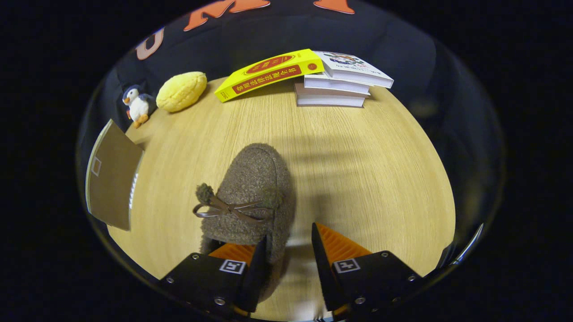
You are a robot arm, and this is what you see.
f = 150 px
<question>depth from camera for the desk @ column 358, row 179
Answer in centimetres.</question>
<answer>The depth is 20.4 centimetres.</answer>
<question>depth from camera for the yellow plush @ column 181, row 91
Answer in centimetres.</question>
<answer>The depth is 26.2 centimetres.</answer>
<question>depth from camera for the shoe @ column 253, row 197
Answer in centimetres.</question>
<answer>The depth is 13.0 centimetres.</answer>
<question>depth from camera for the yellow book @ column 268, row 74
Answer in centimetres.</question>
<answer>The depth is 24.9 centimetres.</answer>
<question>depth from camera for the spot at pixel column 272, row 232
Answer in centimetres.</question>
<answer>The depth is 11.7 centimetres.</answer>
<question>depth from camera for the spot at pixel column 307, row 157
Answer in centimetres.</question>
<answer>The depth is 22.7 centimetres.</answer>
